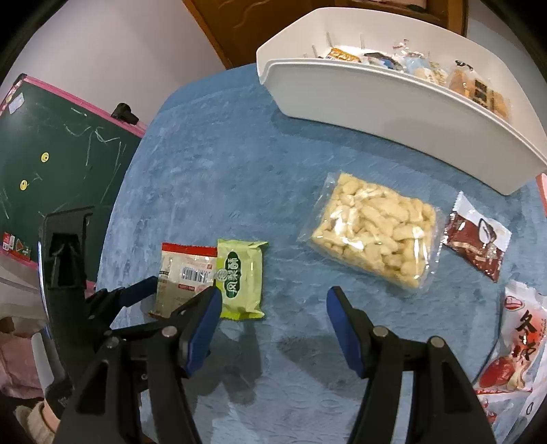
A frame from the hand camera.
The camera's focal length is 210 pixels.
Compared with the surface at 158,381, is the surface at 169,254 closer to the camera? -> no
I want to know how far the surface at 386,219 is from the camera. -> The camera is 128 mm from the surface at 386,219.
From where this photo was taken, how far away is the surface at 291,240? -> Roughly 175 mm from the viewpoint.
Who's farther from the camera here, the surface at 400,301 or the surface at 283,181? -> The surface at 283,181 lies farther out.
